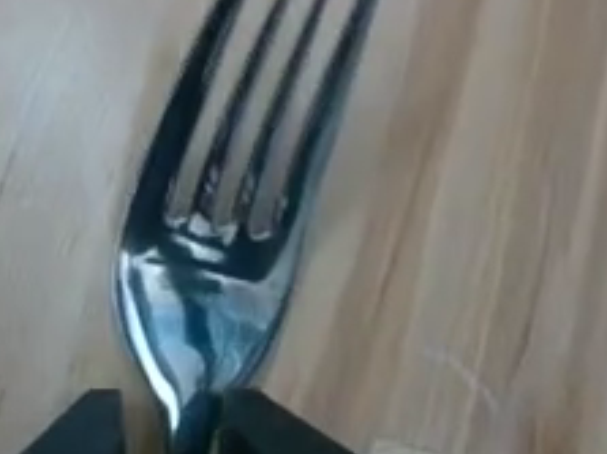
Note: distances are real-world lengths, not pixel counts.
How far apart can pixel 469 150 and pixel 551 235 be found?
17mm

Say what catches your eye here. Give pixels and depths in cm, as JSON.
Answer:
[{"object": "silver-headed fork", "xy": [205, 300], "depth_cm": 9.6}]

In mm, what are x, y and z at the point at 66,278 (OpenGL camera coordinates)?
(-25, -5, -92)

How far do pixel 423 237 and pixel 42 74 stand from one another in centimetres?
5.1

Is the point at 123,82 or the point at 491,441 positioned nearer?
the point at 123,82

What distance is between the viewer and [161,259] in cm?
9.5

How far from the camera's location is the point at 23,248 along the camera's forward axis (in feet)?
0.298

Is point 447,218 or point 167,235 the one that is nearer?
point 167,235

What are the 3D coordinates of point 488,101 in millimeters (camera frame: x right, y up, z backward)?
(22, 16, -121)

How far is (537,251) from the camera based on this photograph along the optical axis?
124 millimetres

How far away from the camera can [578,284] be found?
127 mm

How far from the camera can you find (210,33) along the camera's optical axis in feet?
0.328

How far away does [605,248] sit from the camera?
0.130 metres

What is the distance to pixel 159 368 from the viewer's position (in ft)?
0.306

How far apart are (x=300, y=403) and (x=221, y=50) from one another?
0.137 ft

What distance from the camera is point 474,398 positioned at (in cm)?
11.9

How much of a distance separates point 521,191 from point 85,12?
2.41 inches
